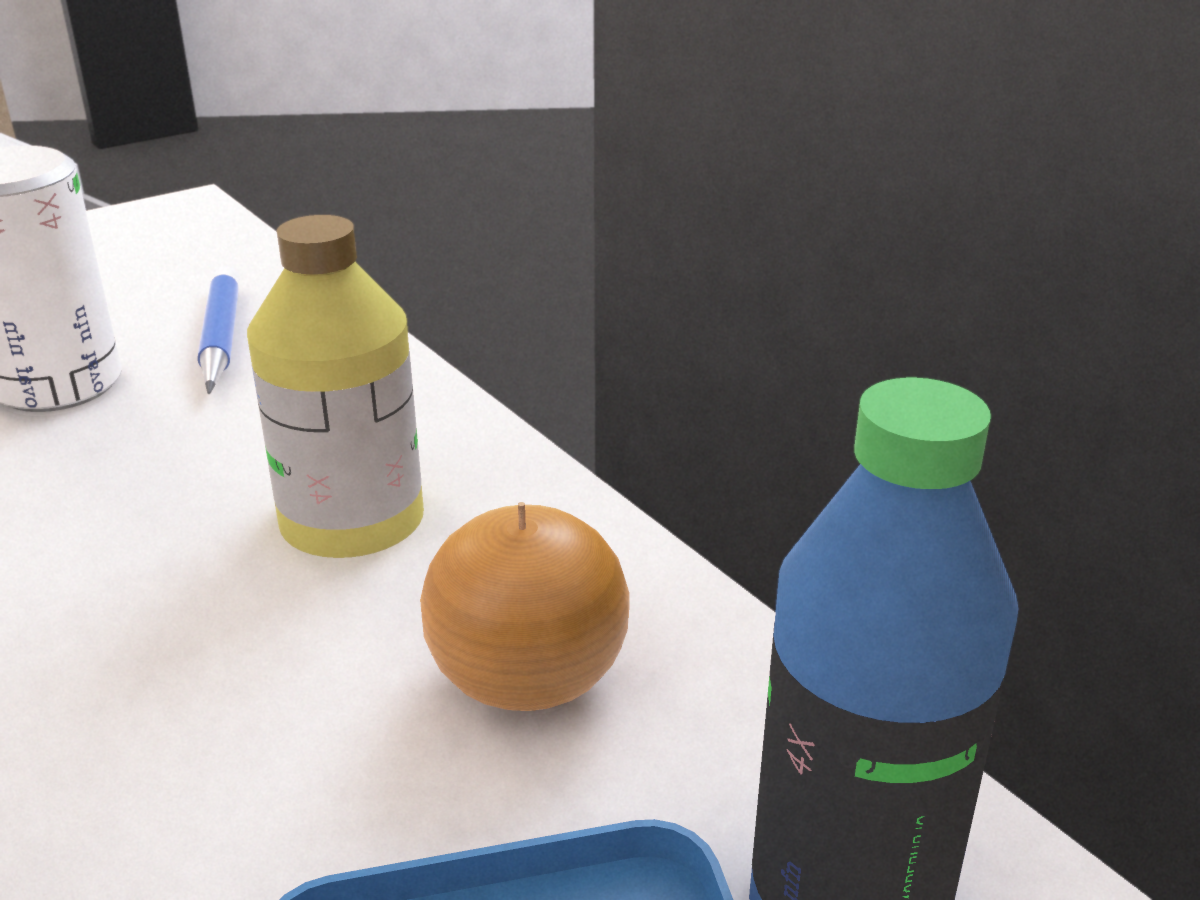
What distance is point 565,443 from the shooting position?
5.862ft

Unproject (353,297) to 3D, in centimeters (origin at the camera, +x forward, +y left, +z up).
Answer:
(49.7, 9.8, 6.1)

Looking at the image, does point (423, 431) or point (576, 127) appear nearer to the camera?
point (423, 431)

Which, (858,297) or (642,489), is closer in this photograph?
(858,297)

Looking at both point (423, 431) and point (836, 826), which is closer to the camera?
point (836, 826)

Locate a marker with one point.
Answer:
(218, 325)

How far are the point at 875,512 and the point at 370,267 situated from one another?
6.927ft

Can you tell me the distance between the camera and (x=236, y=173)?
108.67 inches

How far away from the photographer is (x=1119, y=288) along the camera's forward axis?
74.1 centimetres

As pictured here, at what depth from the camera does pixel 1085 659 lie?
2.794 ft

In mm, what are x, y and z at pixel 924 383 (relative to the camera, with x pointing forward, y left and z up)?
(304, -79, 16)

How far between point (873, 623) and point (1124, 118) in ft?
1.707

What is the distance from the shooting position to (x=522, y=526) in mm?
436

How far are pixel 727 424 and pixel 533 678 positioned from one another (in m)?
0.703

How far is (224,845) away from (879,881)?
0.210 metres

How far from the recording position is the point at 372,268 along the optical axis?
2.316 meters

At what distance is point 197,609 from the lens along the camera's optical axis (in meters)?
0.510

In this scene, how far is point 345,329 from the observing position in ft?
1.617
